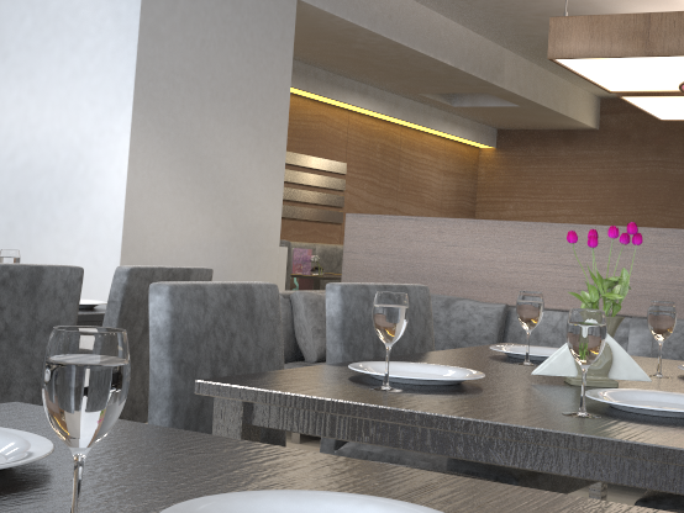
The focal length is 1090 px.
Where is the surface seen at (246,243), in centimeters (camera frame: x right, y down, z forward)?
(-49, -7, 565)

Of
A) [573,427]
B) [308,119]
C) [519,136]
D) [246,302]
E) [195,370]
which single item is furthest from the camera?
[519,136]

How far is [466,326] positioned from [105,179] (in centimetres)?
173

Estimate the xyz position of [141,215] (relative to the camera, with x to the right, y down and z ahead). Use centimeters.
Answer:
(-90, -19, 494)

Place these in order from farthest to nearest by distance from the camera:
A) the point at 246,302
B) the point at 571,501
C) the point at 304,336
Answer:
the point at 304,336 → the point at 246,302 → the point at 571,501

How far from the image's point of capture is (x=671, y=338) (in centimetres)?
437

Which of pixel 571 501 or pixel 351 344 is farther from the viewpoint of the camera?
pixel 351 344

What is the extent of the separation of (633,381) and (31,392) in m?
1.20

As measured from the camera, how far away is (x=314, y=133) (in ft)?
28.2

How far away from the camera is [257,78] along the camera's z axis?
222 inches

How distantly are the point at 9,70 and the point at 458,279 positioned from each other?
2.35 metres

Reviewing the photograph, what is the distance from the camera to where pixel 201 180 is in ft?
17.4

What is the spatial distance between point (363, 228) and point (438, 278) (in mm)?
479

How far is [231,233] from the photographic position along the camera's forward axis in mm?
5537

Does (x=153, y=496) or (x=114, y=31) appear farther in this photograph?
(x=114, y=31)

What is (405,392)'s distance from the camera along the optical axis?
1563 mm

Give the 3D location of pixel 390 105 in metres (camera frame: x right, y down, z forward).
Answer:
(0.42, -1.29, 9.26)

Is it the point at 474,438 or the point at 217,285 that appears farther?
the point at 217,285

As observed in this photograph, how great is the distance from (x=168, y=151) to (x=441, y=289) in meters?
1.43

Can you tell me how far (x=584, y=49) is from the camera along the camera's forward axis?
556cm

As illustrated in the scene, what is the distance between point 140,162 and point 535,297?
3153 millimetres

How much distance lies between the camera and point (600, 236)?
4809mm

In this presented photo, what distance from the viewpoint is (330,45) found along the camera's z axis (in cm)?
722
